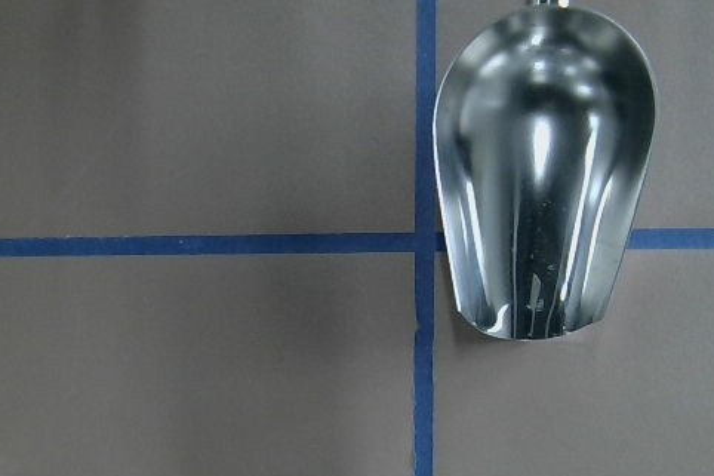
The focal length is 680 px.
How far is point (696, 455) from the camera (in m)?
0.34
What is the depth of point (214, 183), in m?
0.36
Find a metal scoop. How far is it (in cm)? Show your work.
Position in the image: (544, 110)
Edge pixels: (436, 163), (645, 163)
Size in pixels = 645 - 436 = 209 px
True size ≈ 9.3 cm
Distance from the camera = focal length · true size / size in pixels = 680 · 9.3 / 209 = 30.3 cm
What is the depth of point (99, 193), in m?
0.36
